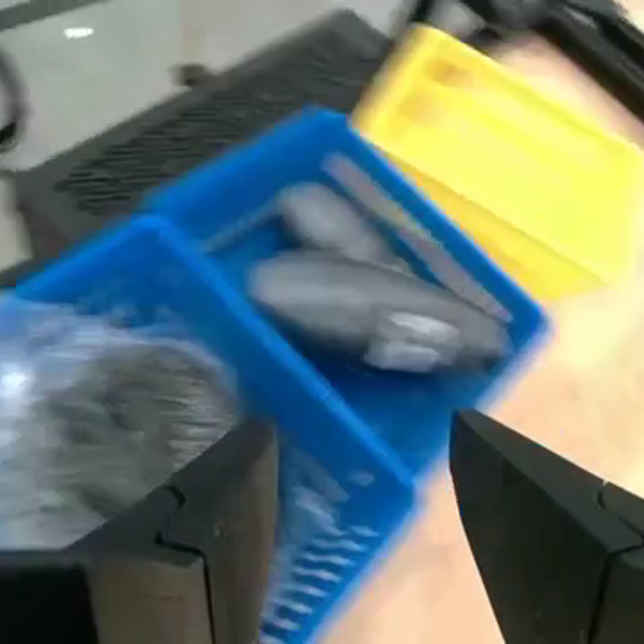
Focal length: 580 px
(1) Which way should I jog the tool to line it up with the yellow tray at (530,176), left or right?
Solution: Right.
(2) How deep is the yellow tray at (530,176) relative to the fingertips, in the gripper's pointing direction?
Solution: 29.3 centimetres.
